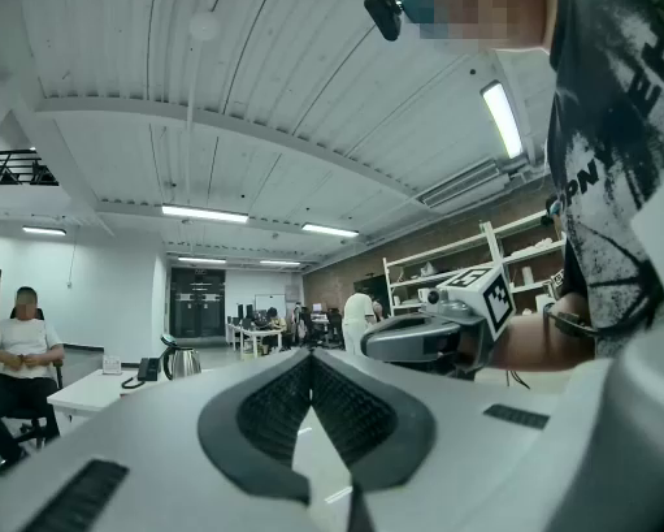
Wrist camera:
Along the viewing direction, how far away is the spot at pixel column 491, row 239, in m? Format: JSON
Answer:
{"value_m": 2.36}
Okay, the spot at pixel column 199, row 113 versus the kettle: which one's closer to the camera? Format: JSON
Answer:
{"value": "kettle"}
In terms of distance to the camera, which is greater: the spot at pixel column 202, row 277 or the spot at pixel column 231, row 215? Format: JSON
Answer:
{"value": "spot at pixel column 202, row 277"}
